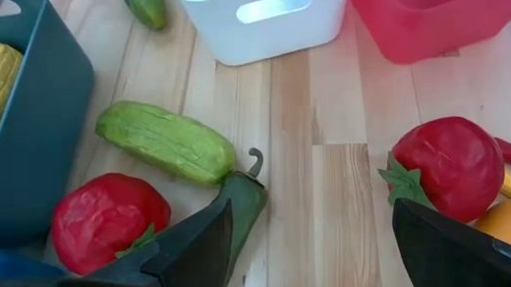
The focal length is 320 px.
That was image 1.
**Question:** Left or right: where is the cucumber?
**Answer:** left

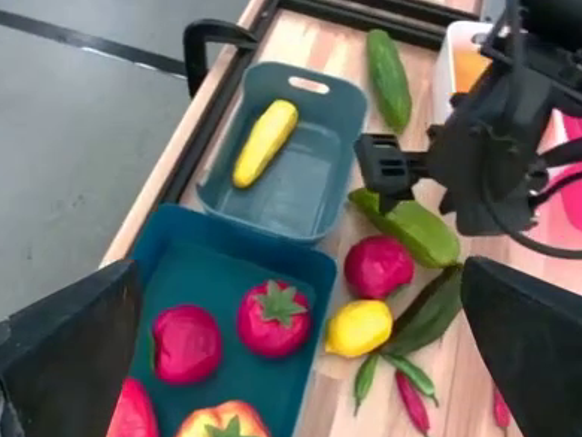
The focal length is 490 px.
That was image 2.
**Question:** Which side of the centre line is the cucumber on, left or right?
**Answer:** right

